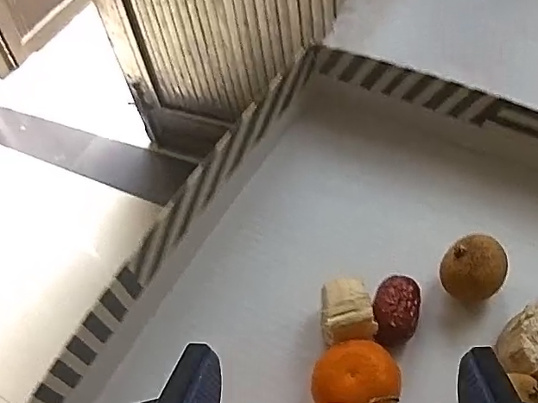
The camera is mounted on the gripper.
Prompt: If the left and right halves of the photo were swapped, would the brown fruit @ column 475, row 262 end up in the left half?
Response: yes

Prompt: If the two vertical halves of the frame changed places, would the brown fruit @ column 475, row 262 be found to the right of the centre line?
Response: no

